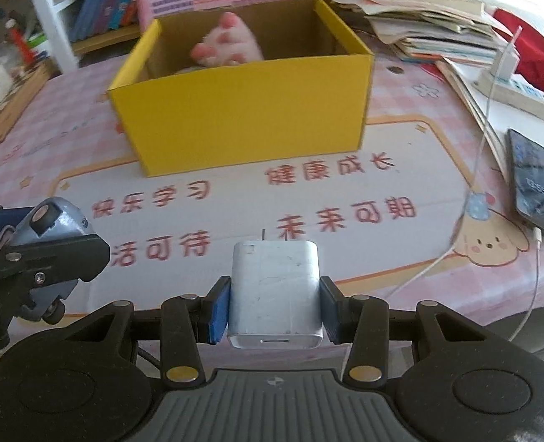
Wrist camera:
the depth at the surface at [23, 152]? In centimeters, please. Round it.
Around 40cm.

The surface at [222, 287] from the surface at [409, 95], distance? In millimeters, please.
It's about 414mm.

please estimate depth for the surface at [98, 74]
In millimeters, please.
527mm.

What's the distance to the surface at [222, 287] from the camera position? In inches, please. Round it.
I'd say 5in.

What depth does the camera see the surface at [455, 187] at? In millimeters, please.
Roughly 300mm from the viewpoint.

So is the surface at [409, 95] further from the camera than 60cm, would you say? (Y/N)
N

